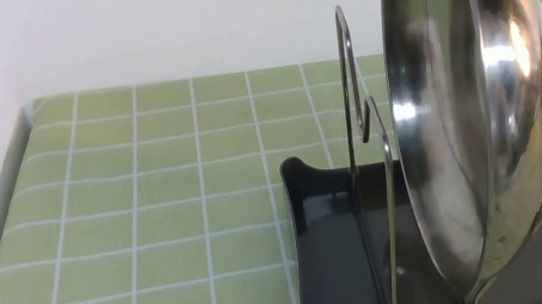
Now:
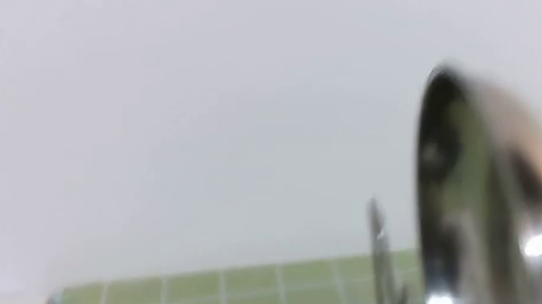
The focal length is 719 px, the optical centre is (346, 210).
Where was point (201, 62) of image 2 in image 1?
out of view
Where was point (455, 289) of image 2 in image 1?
[418, 96]
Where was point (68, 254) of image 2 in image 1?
[33, 66]
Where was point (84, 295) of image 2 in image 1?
[55, 106]
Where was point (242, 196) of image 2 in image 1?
[204, 1]
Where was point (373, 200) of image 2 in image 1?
[338, 8]
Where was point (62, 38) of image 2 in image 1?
out of view
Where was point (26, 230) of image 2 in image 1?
out of view
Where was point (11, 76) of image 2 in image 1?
out of view
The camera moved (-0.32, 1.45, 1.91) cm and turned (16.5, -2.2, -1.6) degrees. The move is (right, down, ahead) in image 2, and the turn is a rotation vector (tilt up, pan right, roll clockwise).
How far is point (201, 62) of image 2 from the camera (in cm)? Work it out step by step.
Same point in image 1: out of view, so can't triangulate
Estimated depth ≈ 54.1 cm
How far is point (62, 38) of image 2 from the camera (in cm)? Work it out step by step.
Same point in image 1: out of view, so can't triangulate
Estimated depth ≈ 52.0 cm
